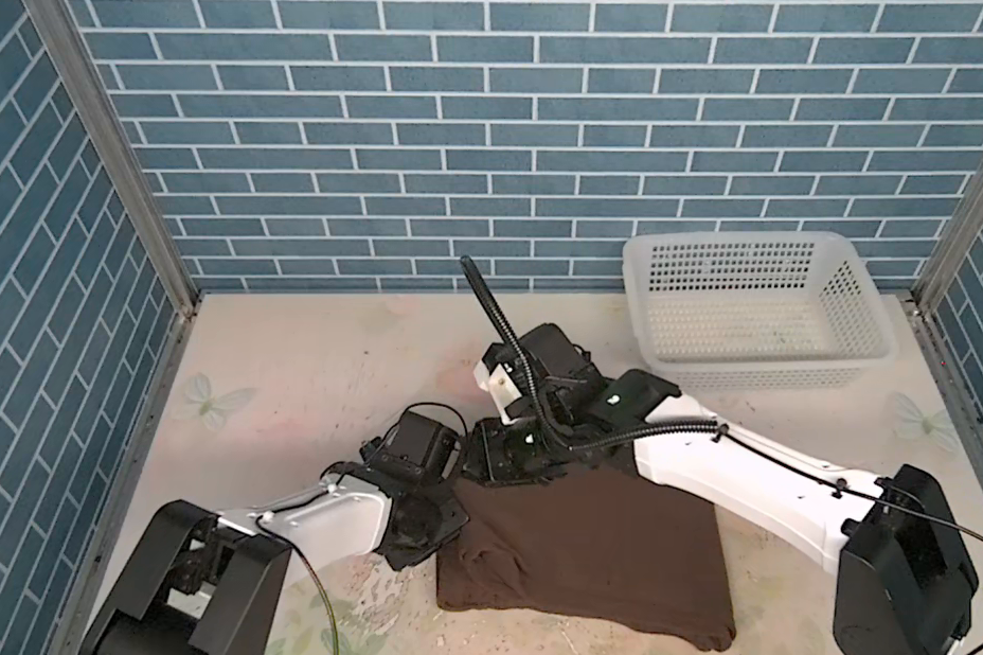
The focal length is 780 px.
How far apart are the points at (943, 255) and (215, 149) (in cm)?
107.8
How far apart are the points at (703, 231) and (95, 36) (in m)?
0.848
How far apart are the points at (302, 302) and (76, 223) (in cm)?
32.9
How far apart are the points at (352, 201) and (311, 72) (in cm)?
20.3
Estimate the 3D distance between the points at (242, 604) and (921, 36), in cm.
97.2
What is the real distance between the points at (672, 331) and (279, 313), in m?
0.612
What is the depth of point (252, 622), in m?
0.484
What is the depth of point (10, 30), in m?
0.860
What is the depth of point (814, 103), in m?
1.019
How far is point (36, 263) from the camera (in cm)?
90.9
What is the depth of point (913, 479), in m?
0.529
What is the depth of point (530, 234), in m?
1.185
